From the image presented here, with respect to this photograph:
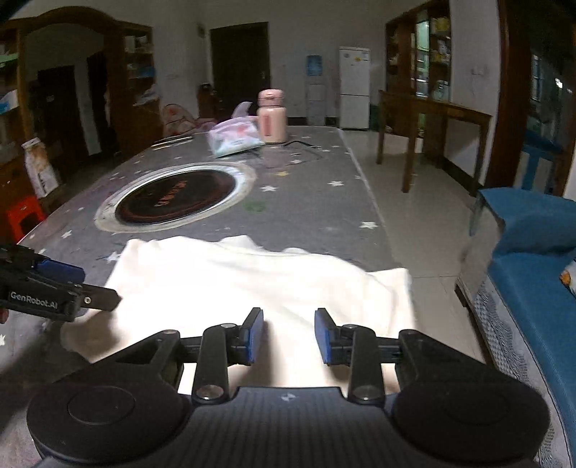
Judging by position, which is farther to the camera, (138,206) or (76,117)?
(76,117)

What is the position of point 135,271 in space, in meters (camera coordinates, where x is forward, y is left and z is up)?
(0.219, 0.141, -0.021)

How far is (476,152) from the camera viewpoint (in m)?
1.802

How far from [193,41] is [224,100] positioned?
1.257m

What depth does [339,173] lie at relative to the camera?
1.554ft

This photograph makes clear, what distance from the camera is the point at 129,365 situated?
6.0 cm

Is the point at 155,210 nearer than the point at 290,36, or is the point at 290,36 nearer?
the point at 155,210

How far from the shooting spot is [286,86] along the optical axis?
3.959 metres

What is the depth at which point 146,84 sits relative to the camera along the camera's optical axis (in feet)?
9.833

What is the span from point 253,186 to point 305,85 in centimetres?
439.9

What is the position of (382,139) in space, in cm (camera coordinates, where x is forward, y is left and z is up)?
(237.3, -93.4, 108.2)

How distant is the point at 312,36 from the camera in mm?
3388

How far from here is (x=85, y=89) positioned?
9.795 ft

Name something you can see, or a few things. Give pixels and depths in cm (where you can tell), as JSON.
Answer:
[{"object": "fridge", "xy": [354, 87], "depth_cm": 352.2}, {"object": "sofa", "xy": [533, 259]}]

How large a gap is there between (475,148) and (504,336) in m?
1.922

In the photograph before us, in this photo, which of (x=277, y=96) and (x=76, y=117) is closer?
(x=277, y=96)

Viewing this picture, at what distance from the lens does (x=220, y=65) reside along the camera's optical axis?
3.710 m

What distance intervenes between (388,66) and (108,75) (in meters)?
4.332
